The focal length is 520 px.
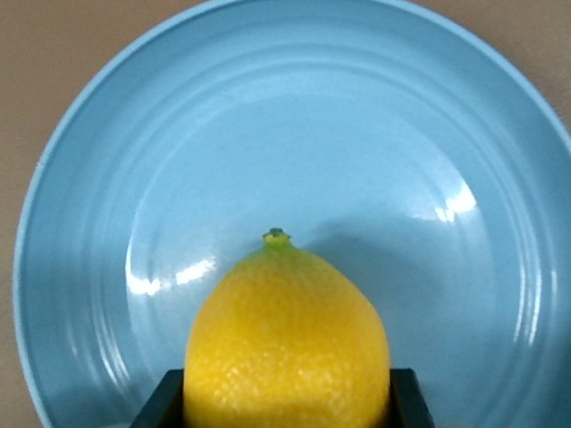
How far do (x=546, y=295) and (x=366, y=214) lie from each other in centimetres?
6.4

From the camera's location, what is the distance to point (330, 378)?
12.5 centimetres

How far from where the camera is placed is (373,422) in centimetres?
12.7

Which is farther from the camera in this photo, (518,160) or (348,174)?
(348,174)

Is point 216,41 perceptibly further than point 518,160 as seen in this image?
Yes

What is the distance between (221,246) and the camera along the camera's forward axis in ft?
0.632

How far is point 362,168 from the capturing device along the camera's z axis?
180mm

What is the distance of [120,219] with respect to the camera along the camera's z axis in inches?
7.80

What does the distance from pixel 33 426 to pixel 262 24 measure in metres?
0.185

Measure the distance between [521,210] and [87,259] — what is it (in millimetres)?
155

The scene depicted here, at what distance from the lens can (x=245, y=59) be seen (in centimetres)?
18.5

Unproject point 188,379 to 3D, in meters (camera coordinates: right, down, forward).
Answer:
(-0.025, 0.043, 0.138)

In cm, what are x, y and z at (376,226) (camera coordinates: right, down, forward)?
(3.2, 0.4, 17.9)

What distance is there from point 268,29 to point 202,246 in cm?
8.2

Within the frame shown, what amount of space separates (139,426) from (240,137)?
103 millimetres

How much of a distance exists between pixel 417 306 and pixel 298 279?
0.183 feet

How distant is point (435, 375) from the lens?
6.80 inches

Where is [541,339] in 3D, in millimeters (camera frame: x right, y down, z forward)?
(82, 40, 159)

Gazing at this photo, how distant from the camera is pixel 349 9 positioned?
16.6cm

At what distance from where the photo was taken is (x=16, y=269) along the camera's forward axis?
0.618ft
